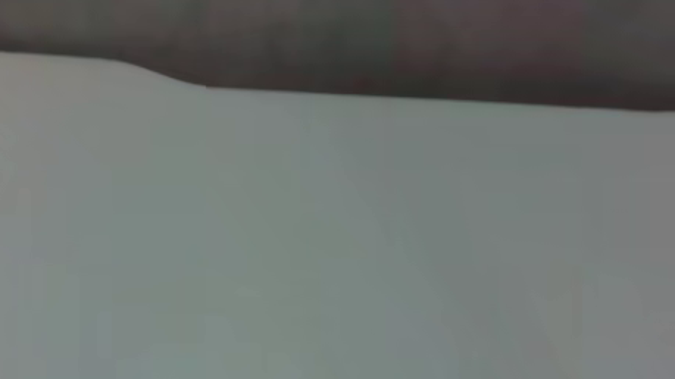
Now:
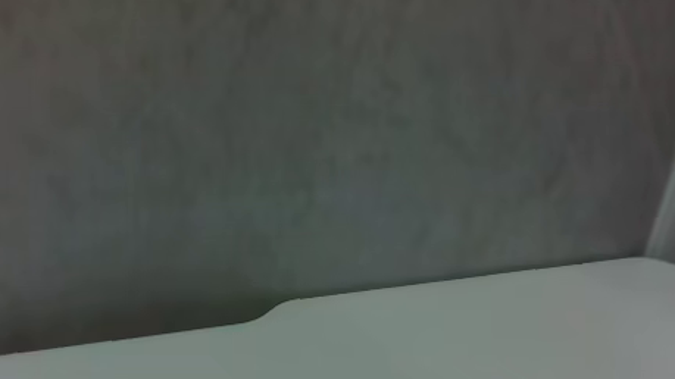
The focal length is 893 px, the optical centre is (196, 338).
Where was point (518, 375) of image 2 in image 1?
out of view
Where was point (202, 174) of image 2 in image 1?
out of view
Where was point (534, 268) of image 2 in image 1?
out of view
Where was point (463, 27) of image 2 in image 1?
out of view
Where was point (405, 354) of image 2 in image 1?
out of view
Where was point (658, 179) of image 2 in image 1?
out of view
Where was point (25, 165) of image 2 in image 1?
out of view
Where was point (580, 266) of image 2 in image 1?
out of view
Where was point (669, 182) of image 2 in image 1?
out of view
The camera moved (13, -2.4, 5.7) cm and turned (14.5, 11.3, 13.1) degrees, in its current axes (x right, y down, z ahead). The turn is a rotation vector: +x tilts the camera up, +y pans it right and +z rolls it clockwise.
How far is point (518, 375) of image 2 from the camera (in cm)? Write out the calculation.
Same point in image 1: out of view, so can't triangulate
Depth ≈ 55.2 cm
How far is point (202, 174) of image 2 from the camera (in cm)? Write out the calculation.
Same point in image 1: out of view, so can't triangulate
Depth ≈ 55.7 cm
